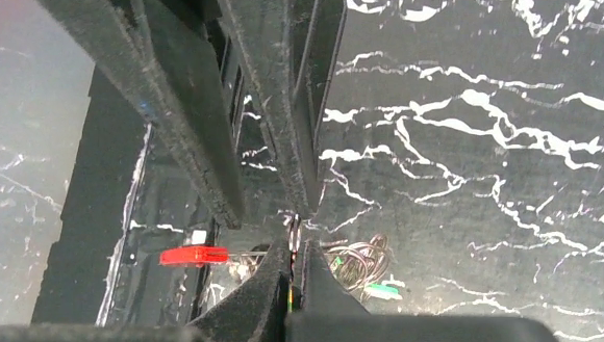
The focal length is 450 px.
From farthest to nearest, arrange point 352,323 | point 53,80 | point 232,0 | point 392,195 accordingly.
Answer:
point 53,80 > point 392,195 > point 232,0 > point 352,323

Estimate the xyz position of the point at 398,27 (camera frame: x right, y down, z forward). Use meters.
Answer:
(0.081, -0.120, 0.382)

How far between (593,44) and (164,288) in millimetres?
389

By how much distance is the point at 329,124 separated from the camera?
1.180ft

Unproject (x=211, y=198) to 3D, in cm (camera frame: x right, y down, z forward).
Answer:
(-2.7, 0.8, 13.7)

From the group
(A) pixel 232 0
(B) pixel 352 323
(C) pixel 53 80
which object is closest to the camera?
(B) pixel 352 323

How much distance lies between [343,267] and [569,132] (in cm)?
20.3

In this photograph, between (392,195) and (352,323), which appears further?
(392,195)

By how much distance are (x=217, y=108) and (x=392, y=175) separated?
217 millimetres

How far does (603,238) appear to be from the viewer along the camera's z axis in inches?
12.29

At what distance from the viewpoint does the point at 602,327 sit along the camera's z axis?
11.55 inches

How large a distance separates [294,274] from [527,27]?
1.155ft

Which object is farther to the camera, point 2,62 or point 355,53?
point 2,62

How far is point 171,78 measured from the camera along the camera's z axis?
12.3cm

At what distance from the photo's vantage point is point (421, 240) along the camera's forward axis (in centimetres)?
32.4

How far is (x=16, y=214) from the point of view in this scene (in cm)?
35.9

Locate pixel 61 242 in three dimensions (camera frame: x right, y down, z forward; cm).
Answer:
(-18.3, 5.5, 34.8)

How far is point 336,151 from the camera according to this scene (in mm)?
352

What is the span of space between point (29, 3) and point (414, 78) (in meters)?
0.352

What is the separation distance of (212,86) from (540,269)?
0.272 m

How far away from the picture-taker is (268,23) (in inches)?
4.30

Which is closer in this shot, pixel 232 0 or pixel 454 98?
pixel 232 0

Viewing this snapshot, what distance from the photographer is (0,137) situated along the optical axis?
0.383 metres
